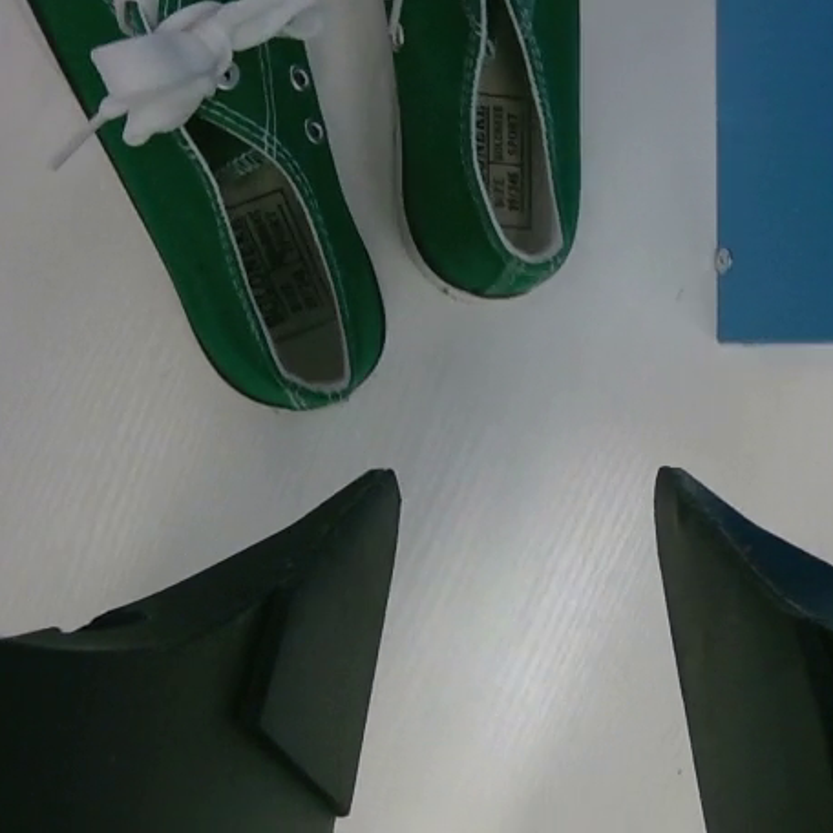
Operator: Are the gripper and the green shoe at pixel column 483, row 28 aligned to within 2 centimetres?
Robot: nope
